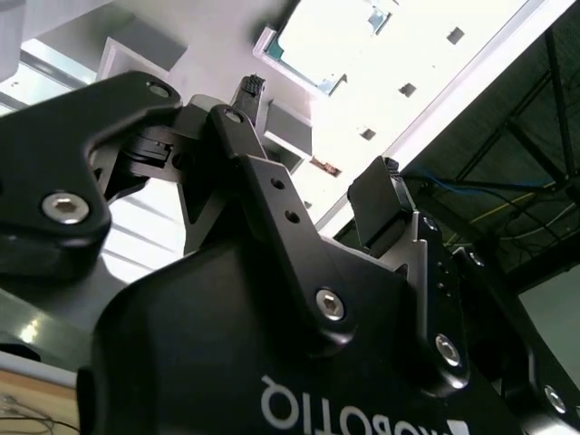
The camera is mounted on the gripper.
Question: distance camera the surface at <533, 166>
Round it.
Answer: 47 inches

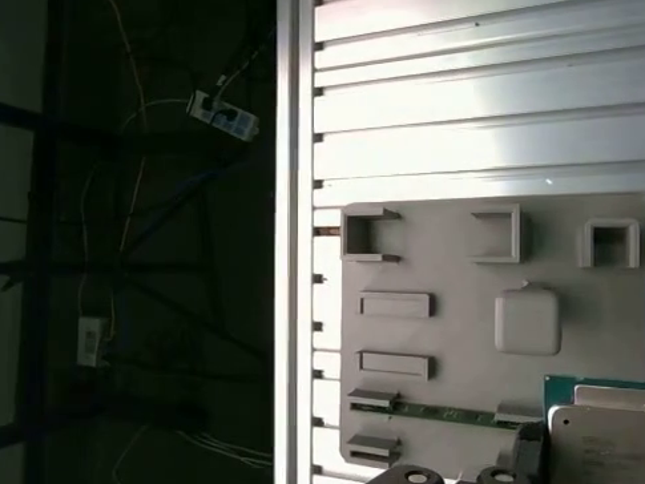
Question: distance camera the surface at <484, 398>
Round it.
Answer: 12 inches

